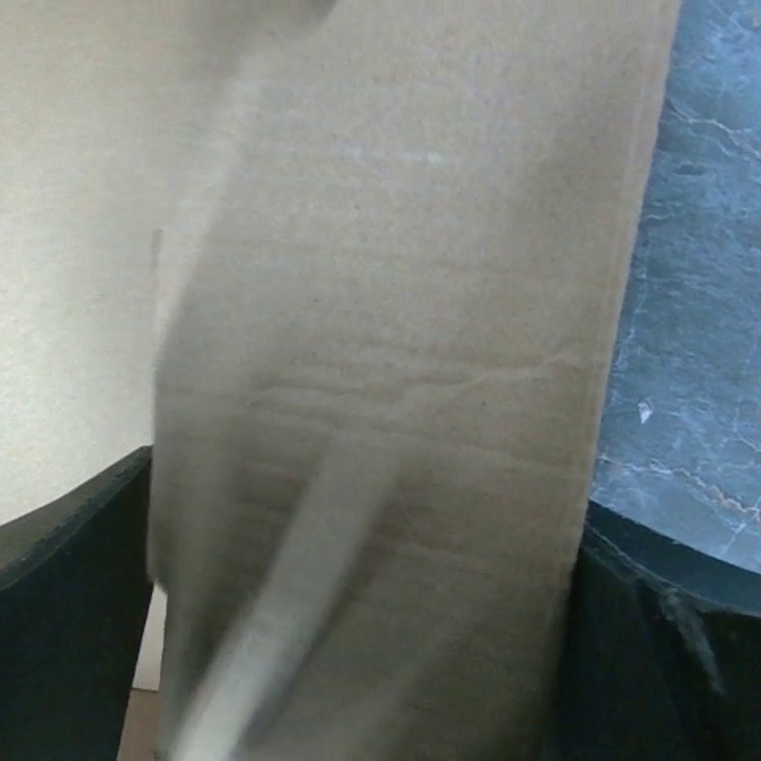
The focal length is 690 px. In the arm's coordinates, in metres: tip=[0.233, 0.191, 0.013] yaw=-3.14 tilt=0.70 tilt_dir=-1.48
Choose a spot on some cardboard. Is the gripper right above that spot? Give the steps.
Cardboard: at (443, 321)
Going straight down, the gripper lands at: (322, 459)
Gap right in the image ≈ 0.020 m
Gap up in the image ≈ 0.036 m
Image right, in the arm's axes = (cos(yaw), sin(yaw)) = (cos(-3.14), sin(-3.14)) = (-1.000, -0.002)
Image up, in the arm's axes = (-sin(yaw), cos(yaw)) = (0.002, -1.000)
Move = gap right * image right + gap up * image up = 0.020 * (-1.000, -0.002) + 0.036 * (0.002, -1.000) = (-0.020, -0.036) m
New position = tip + move = (0.233, 0.191) + (-0.020, -0.036) = (0.213, 0.155) m
Length of the move = sqrt((-0.020)^2 + (-0.036)^2) = 0.041 m
Lined up (within 0.02 m)? 0.041 >= 0.02, so no
